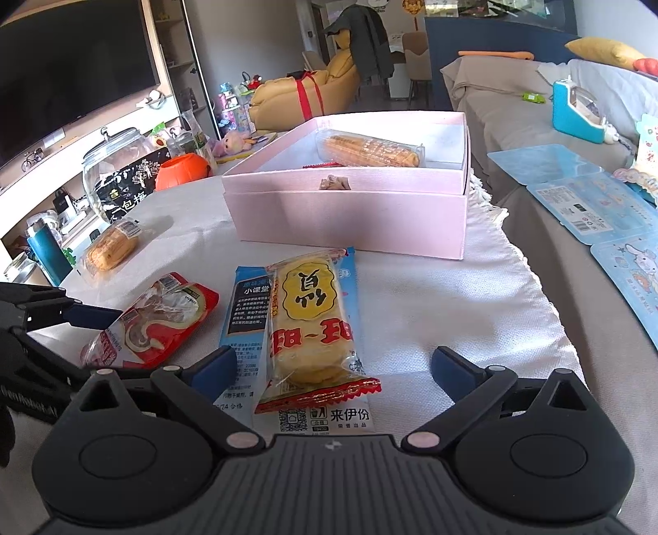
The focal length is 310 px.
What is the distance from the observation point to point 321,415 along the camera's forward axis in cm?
12.9

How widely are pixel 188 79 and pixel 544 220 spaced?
288.4 cm

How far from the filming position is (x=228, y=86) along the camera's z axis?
109.04 inches

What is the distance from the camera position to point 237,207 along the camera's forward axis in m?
0.251

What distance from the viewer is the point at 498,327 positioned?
0.153 m

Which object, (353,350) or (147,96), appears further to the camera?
(147,96)

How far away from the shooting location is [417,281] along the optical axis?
0.639 feet

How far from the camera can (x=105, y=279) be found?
0.283 meters

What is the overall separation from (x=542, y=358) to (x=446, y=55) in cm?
179.8

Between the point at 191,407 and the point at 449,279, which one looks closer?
the point at 191,407

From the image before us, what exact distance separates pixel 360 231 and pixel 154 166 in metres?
0.733

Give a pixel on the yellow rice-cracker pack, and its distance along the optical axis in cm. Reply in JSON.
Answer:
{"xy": [313, 325], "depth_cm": 13.7}

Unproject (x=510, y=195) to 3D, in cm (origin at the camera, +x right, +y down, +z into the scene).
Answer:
(35.0, -16.4, 52.0)

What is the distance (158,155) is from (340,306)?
31.09 inches

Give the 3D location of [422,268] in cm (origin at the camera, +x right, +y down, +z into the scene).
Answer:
(6.1, -0.7, 20.3)

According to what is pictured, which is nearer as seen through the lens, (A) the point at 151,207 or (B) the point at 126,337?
(B) the point at 126,337

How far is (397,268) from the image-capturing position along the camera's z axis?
20.8cm

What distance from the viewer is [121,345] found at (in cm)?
17.2
